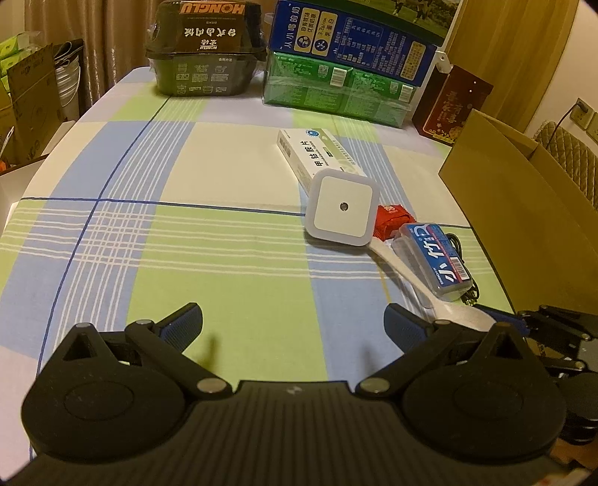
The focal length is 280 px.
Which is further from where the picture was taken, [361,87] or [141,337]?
[361,87]

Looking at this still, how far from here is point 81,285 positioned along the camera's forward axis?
181mm

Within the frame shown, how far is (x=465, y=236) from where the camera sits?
321 mm

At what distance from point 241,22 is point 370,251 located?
1.251 feet

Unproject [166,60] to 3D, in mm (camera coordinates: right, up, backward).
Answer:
(-199, 278, -338)

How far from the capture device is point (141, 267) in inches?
8.17

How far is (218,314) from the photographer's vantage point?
19.8 cm

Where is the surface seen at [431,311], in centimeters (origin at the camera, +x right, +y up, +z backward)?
(12.5, -6.7, -22.8)

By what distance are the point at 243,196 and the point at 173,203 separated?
7.3cm

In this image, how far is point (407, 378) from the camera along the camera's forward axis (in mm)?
62

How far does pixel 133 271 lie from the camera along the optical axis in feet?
0.67

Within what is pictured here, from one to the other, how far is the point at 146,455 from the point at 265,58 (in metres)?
0.49

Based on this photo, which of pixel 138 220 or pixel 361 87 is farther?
pixel 361 87

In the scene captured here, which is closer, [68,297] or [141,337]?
[141,337]

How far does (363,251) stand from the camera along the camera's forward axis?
0.884 feet

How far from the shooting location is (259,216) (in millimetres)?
271

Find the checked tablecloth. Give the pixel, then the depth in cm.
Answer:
[224,262], 23.0 cm

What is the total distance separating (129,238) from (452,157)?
437 millimetres
